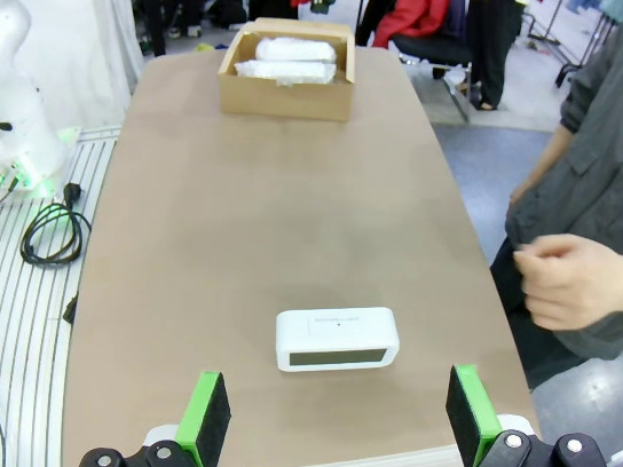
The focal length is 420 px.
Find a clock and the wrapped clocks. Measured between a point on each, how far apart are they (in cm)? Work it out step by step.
Clock: at (338, 340), depth ~ 44.0 cm
Wrapped clocks: at (294, 57), depth ~ 74.1 cm
Offset in the image plane ~ 48.5 cm
Depth offset = 74.1 - 44.0 = 30.1 cm
Distance = sqrt(offset in the image plane**2 + depth offset**2) = sqrt(48.5**2 + 30.1**2) = 57.1 cm
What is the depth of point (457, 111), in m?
2.408
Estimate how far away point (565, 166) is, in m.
0.596
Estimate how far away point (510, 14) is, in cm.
195.8
